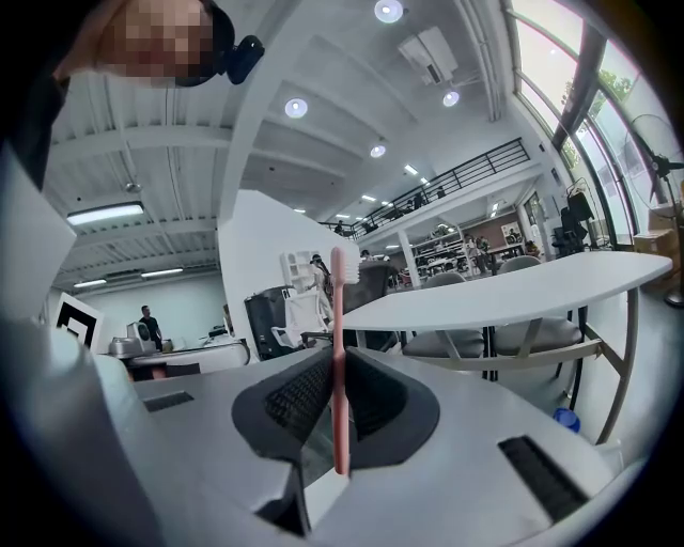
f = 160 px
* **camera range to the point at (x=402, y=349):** 84 centimeters.
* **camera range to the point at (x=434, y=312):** 45 centimeters.
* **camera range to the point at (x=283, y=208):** 378 centimeters.
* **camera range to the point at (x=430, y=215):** 490 centimeters.
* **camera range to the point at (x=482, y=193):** 356 centimeters.
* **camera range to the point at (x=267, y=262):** 313 centimeters.
